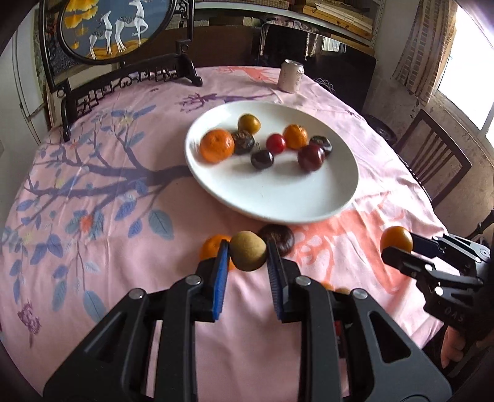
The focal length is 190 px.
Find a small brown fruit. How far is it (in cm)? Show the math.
Pixel: (247, 247)
Edges: (248, 231), (248, 271)
Apparent span = 271 − 231 = 40 px
Physical span ≈ 2.5 cm
Distance from the camera = focal length × physical span / apparent span = 190 × 2.5 / 40 = 11.9 cm
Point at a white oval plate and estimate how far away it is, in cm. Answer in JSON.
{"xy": [282, 193], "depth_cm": 23.8}
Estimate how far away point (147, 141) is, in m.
0.276
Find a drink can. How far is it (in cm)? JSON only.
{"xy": [292, 70], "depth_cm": 41.7}
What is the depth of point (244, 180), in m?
0.243
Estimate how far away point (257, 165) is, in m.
0.248
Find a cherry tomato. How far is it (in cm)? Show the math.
Pixel: (275, 143)
Edges: (268, 137), (283, 150)
Apparent span = √((283 − 268)² + (150 − 137)²) = 20 px
Physical span ≈ 2.9 cm
Distance from the camera = focal length × physical span / apparent span = 190 × 2.9 / 20 = 27.6 cm
